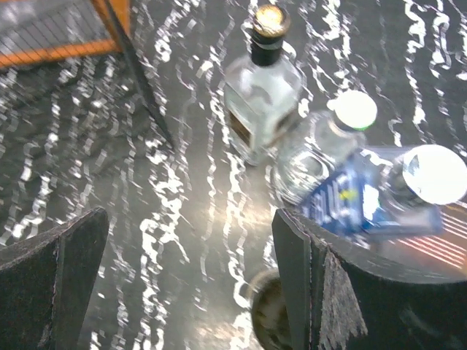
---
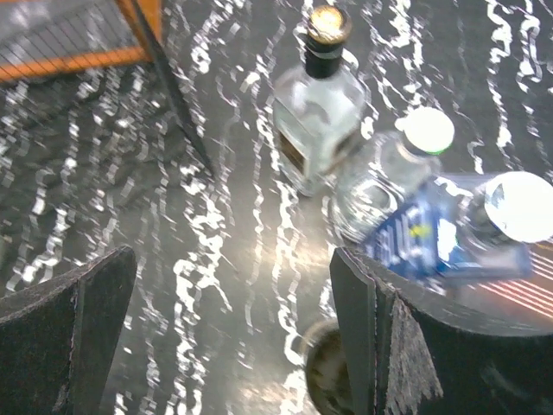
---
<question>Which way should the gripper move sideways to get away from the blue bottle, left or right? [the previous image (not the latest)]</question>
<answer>left</answer>
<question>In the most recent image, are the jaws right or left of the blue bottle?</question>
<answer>left</answer>
